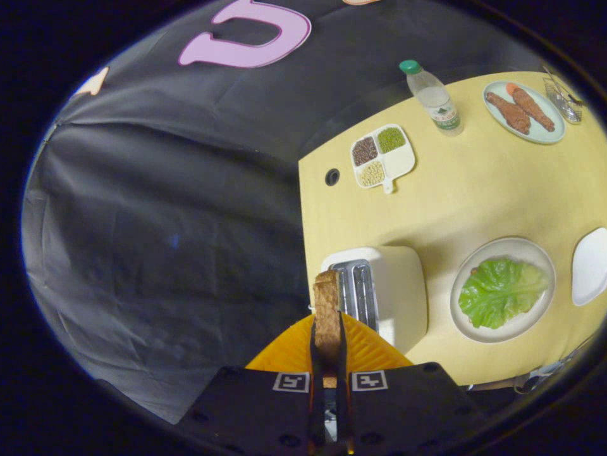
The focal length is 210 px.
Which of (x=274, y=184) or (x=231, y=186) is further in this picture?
(x=274, y=184)

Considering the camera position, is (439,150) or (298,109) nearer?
(439,150)

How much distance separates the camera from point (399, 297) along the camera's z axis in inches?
9.68

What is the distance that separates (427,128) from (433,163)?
11.0cm

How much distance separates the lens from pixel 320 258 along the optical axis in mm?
581

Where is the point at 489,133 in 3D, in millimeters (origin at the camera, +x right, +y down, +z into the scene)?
(366, -233, 249)

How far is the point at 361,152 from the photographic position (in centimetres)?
48.8

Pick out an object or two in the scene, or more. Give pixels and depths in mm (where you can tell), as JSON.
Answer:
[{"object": "leafy greens", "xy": [502, 291], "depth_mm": 200}, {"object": "white tray", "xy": [592, 266]}, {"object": "round pale plate", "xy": [466, 278], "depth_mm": 264}, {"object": "oval plate", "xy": [550, 134]}, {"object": "toaster", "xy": [386, 292], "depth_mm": 235}, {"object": "white divided dish", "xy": [403, 162], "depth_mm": 396}]

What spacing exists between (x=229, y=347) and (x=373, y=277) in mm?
697

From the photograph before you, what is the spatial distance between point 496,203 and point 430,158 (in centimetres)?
17.9

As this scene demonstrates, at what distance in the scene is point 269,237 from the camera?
0.762 m

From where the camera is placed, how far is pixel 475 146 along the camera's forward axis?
0.913ft

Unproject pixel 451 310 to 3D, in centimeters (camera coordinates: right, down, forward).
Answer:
(25.1, 16.4, 26.3)

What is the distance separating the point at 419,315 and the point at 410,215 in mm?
230

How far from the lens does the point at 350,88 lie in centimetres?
47.2

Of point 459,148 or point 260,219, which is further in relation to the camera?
point 260,219

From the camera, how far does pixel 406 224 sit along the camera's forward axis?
1.298 feet

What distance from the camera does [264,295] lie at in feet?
2.440
